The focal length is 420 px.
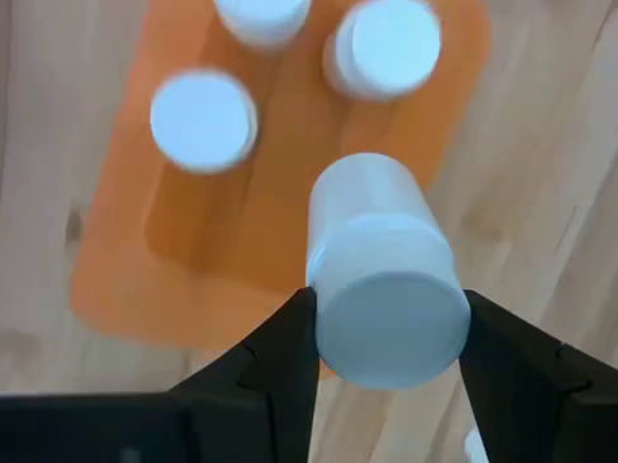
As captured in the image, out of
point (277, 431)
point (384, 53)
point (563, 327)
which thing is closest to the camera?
point (277, 431)

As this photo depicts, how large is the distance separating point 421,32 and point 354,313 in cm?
12.1

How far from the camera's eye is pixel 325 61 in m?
0.215

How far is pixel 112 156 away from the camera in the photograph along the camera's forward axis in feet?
0.800

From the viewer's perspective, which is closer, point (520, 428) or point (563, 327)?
point (520, 428)

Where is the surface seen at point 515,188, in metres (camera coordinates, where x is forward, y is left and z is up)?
(0.273, -0.142, 0.030)

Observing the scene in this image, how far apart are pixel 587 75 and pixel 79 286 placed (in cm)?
34.8

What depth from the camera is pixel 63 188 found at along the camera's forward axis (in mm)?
246

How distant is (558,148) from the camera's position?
26.9 centimetres

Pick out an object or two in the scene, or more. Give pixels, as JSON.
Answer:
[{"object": "bright orange rectangular plastic basket", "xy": [309, 169]}]

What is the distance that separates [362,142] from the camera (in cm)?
25.4

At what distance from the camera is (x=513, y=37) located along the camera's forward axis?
0.248 metres

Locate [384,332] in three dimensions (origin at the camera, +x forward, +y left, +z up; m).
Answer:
(0.090, -0.017, -0.022)

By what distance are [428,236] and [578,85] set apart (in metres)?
0.240

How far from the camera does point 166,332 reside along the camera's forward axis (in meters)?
0.273

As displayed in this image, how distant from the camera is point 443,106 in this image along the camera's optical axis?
0.253m

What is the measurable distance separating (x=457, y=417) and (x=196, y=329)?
0.212m

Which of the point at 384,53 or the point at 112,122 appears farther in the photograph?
the point at 112,122
